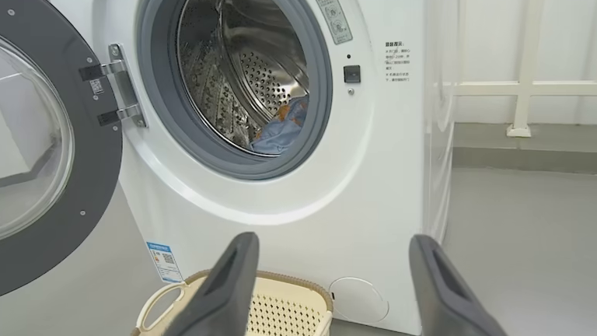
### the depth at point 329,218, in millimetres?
554 millimetres

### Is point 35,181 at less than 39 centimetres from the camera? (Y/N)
N

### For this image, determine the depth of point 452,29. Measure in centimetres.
59.4 centimetres

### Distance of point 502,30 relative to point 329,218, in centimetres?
84.4 centimetres

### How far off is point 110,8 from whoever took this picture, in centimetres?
56.3 centimetres

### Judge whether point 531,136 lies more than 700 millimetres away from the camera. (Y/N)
Y

